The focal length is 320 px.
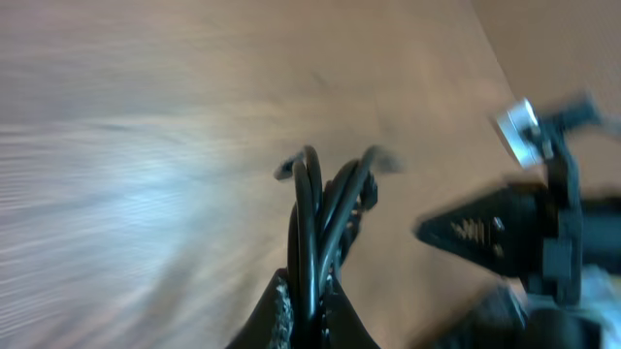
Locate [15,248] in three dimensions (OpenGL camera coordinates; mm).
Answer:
(-232, -58, -244)

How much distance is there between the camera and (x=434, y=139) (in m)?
0.578

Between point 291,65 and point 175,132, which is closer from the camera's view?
point 175,132

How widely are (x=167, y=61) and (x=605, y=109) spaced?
2.851 feet

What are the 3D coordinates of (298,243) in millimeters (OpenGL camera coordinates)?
(-4, -20, -91)

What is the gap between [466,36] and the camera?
778 millimetres

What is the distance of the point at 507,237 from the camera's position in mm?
238

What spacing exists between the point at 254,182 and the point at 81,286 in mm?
185

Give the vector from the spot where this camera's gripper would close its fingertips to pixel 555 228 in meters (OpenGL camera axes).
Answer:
(0.165, -0.002, -0.114)

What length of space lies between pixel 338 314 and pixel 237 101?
0.355 meters

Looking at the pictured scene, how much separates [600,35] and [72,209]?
0.974 meters

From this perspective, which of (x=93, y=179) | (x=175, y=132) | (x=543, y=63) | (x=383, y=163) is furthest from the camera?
(x=543, y=63)

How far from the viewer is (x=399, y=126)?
53.5 centimetres

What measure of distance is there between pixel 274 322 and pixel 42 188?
0.299 meters

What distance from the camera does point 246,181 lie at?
0.362 m

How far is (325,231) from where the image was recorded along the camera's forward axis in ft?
0.320

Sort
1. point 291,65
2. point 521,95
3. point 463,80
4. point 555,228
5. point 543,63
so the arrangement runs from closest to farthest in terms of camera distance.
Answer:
point 555,228 → point 291,65 → point 463,80 → point 543,63 → point 521,95

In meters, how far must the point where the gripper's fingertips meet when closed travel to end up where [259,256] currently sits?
0.261

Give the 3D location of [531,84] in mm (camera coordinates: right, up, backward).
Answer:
(553, 228, -786)

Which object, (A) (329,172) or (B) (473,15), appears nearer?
(A) (329,172)

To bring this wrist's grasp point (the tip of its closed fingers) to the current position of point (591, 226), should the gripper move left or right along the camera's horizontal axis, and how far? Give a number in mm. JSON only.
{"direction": "right", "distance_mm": 194}

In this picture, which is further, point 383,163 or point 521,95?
point 521,95

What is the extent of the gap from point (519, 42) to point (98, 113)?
926 millimetres

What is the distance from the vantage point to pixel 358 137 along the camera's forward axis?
476mm

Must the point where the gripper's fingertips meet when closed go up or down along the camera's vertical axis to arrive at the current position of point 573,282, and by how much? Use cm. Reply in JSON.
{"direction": "down", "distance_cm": 3.6}

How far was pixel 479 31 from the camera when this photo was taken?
82.9 centimetres

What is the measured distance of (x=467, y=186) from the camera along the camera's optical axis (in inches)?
23.12
